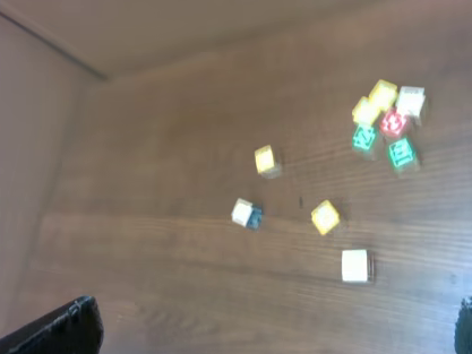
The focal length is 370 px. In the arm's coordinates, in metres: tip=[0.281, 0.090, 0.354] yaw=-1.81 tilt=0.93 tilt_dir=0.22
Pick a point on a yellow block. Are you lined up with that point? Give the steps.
Yellow block: pixel (326, 216)
Where the gripper would land if lowered straight down: (451, 324)
Error right in the image ≈ -0.128 m
Error up in the image ≈ 0.130 m
Image right, in the arm's axes = (cos(yaw), sin(yaw)) = (cos(-1.81), sin(-1.81)) = (-0.237, -0.972)
Image up, in the arm's axes = (-sin(yaw), cos(yaw)) = (0.972, -0.237)
Move = error right × image right + error up × image up = -0.128 × (-0.237, -0.972) + 0.130 × (0.972, -0.237) = (0.157, 0.094) m
Target = tip + move = (0.281, 0.090) + (0.157, 0.094) = (0.438, 0.184) m
Length of the move = √(0.157² + 0.094²) = 0.183 m
Lined up (within 0.02 m)? 0.183 ≥ 0.02, so no
